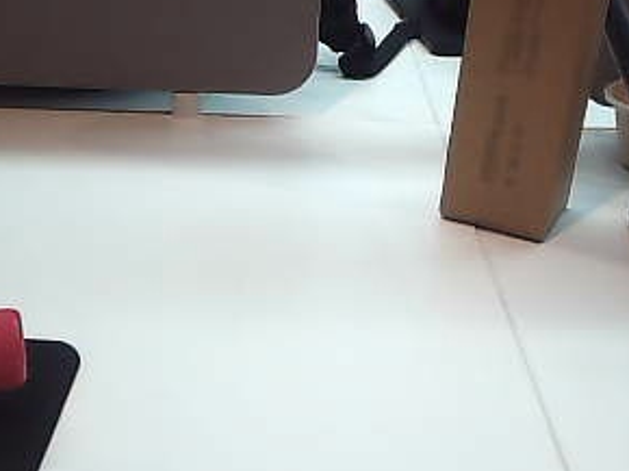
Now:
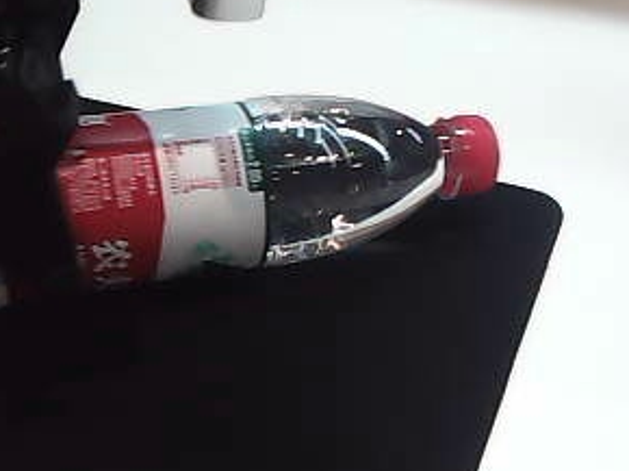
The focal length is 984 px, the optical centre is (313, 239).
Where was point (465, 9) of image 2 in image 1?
[1, 171]
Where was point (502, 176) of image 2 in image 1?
[26, 343]
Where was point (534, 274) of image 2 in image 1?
[51, 428]
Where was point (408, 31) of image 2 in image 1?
out of view
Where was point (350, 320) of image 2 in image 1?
out of view
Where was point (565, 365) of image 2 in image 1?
out of view
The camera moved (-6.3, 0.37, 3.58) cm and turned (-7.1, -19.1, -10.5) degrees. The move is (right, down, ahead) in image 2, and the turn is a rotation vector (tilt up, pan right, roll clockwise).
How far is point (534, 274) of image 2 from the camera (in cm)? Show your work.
In image 1: (51, 428)
Lens distortion: small
With the camera's turn undone = (51, 428) rotated by (7.1, 19.1, 10.5) degrees = (367, 280)
Parallax in x = 367 - 534 = -167 px
Pixels from centre = 367 - 313 = 54 px
Depth = (focal length * move right - pixels from centre * move ahead) / parallax = (984 * (-6.3) - 54 * 3.58) / (-167) = (-6199.2 - 193.32) / (-167) = -6392.52 / (-167) = 38.3 cm
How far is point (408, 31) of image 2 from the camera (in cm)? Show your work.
In image 1: out of view, so can't triangulate
Depth by eye ≈ 60.4 cm
